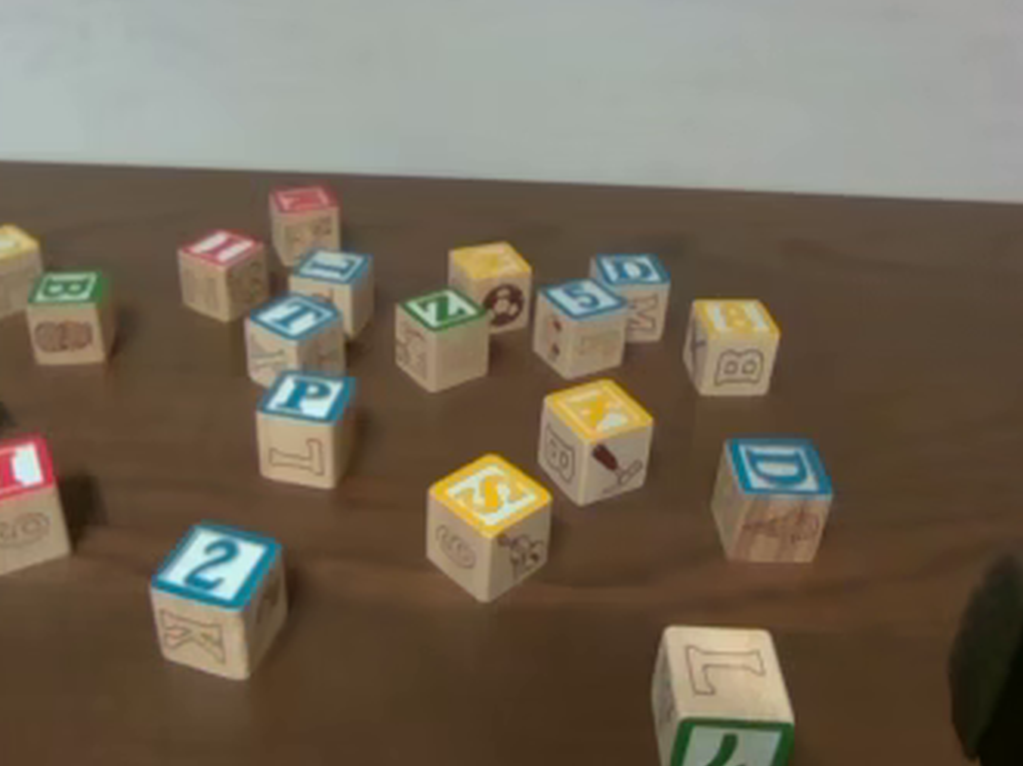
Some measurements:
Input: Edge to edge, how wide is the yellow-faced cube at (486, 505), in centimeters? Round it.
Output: approx. 4 cm
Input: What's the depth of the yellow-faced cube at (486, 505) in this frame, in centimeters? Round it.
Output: approx. 31 cm
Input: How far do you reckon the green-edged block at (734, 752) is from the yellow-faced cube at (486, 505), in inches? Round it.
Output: approx. 4 in
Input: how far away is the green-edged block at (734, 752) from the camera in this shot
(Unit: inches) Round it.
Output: approx. 10 in
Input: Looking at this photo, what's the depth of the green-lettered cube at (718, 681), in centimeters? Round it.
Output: approx. 26 cm
